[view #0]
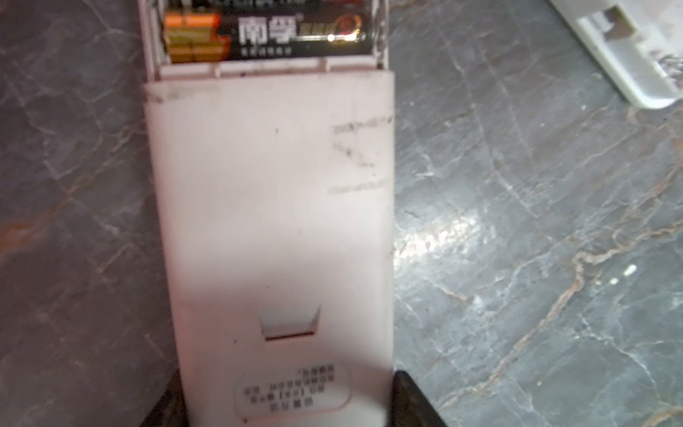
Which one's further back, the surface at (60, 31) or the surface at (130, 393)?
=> The surface at (130, 393) is the more distant one.
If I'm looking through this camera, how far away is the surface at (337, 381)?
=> Its depth is about 0.087 metres.
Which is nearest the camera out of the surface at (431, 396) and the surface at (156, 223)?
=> The surface at (156, 223) sits closer.
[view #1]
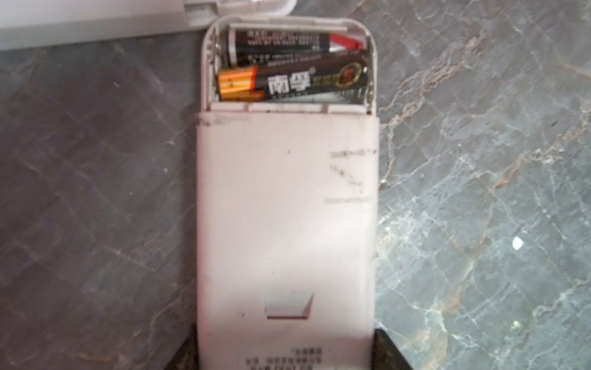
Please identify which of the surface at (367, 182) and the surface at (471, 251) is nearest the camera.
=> The surface at (367, 182) is nearer.
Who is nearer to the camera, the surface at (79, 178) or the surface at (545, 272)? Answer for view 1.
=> The surface at (79, 178) is the nearer one.
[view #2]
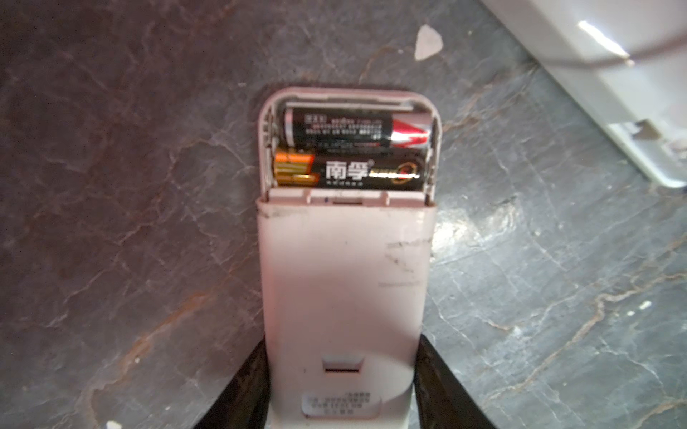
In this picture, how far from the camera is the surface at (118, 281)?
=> Somewhere near 0.092 metres.
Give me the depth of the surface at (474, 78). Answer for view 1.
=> The camera is 0.115 metres from the surface at (474, 78).
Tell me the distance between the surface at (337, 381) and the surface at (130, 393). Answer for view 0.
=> approx 0.059 metres
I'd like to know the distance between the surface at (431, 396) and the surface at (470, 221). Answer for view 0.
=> The distance is about 0.053 metres.
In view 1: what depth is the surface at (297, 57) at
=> 0.085 metres or so.
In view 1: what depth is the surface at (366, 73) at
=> 0.087 metres from the camera.
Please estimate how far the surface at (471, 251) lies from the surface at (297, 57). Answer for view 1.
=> Straight line: 0.096 metres.
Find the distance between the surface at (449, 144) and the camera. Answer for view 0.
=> It's roughly 0.099 metres from the lens.
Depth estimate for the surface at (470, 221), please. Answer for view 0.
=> Roughly 0.106 metres.
